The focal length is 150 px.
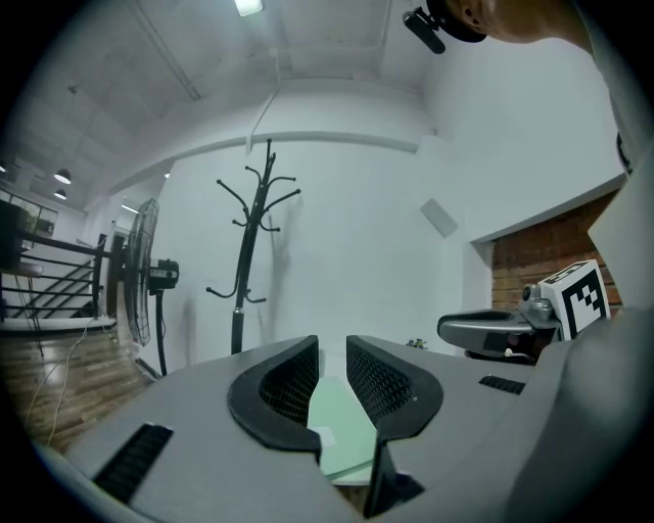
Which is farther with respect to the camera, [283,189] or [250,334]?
[283,189]

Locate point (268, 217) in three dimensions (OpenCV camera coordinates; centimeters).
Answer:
(-37.5, -26.3, 87.2)

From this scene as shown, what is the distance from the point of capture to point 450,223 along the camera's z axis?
2.342 ft

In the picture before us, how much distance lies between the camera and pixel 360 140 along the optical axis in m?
0.934

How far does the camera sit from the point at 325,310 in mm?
781

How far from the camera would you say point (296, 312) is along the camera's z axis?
2.566 feet

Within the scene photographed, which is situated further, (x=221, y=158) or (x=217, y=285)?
(x=221, y=158)

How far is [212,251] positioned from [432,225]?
4.584 ft

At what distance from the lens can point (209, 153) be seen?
1001mm

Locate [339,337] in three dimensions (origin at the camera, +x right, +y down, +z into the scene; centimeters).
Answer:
(4.7, 40.1, 75.5)

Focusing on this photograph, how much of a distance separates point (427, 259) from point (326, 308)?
2.087ft

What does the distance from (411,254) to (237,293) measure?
0.893 metres

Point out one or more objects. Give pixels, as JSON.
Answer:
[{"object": "folder", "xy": [333, 413]}]

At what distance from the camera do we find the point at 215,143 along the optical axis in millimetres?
963

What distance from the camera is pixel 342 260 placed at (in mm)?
820

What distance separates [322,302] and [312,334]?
7.00 inches

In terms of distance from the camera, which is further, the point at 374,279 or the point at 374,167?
the point at 374,167

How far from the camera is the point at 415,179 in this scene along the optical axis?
894 millimetres
